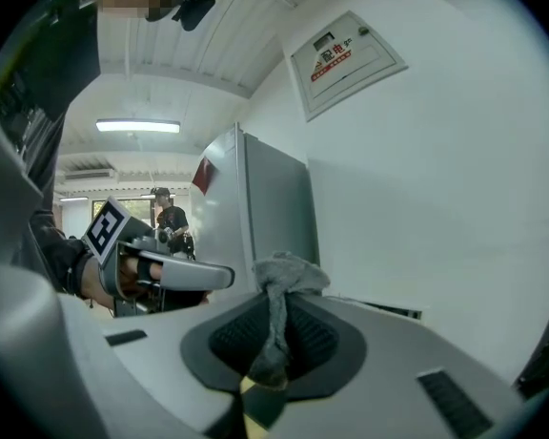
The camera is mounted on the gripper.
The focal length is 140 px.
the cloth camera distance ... 10 centimetres
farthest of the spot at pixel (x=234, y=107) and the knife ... No knife visible
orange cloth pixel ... Orange cloth not found
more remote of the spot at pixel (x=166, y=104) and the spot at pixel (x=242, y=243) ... The spot at pixel (x=166, y=104)
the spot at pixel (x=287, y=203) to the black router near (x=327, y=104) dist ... Not found
